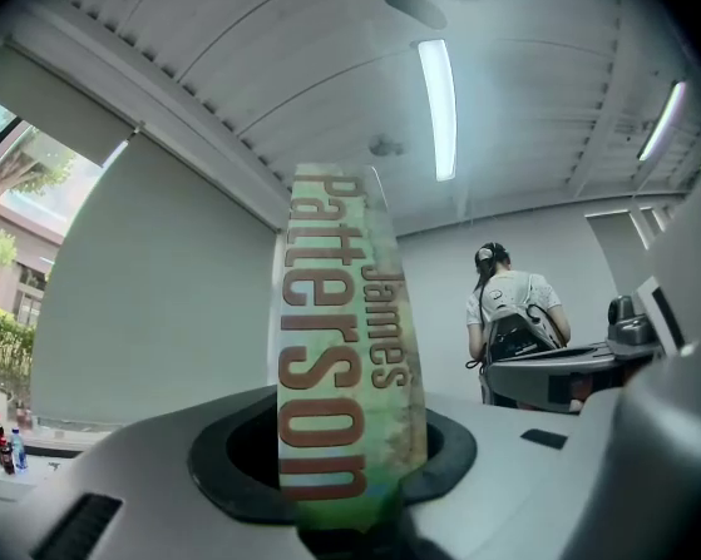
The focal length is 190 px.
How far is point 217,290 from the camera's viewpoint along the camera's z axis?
4.259 feet

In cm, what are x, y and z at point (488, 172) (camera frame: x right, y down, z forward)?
(159.8, -123.2, 178.6)

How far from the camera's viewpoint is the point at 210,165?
1220 millimetres

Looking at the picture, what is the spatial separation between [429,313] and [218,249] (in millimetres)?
2338

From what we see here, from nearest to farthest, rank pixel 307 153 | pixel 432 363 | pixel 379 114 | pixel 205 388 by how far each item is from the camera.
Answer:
pixel 205 388
pixel 379 114
pixel 307 153
pixel 432 363

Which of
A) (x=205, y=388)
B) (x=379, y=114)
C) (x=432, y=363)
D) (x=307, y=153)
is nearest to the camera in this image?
(x=205, y=388)

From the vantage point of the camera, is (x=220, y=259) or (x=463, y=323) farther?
(x=463, y=323)

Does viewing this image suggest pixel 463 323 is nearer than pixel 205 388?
No

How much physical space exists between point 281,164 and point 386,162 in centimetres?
107.4

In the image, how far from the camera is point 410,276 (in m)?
2.48

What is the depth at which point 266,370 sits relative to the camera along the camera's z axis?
159.0 centimetres

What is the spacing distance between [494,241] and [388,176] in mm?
1594

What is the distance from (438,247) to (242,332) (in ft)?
8.19

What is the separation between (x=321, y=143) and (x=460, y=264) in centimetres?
209.8

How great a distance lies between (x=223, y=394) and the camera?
44.69 inches

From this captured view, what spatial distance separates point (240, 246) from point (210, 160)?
0.81 m

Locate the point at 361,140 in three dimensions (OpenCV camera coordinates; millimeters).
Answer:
(126, -1288, 1542)

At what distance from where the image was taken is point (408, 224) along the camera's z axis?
102.03 inches

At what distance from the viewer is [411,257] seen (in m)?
2.55

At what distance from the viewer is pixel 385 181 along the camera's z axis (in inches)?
78.83

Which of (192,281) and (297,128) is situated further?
(297,128)

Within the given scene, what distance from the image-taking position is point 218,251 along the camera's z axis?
136.2 centimetres

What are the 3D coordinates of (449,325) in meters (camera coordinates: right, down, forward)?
(1.175, 0.524, 2.099)
